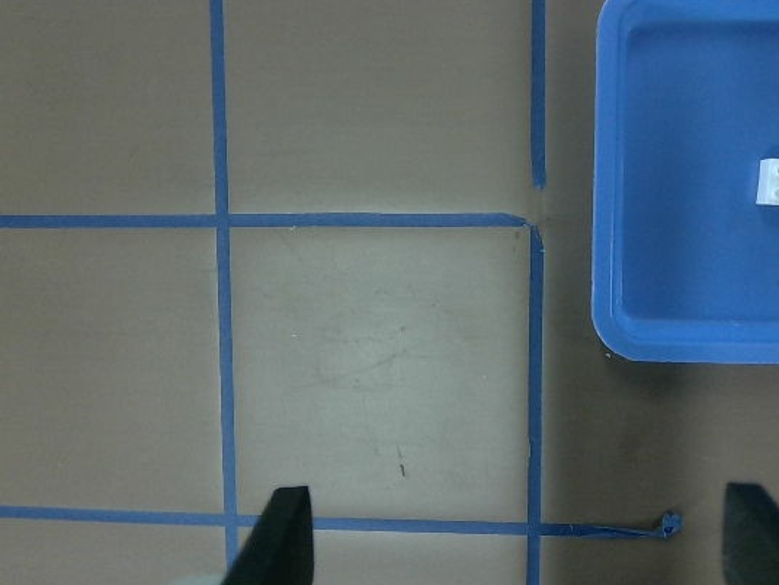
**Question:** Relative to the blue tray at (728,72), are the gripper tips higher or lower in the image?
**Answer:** Lower.

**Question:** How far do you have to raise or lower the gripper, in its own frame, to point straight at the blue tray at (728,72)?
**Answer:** 14.8 cm up.

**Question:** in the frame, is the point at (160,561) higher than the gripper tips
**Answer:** No.

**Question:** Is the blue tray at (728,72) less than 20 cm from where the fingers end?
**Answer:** No.

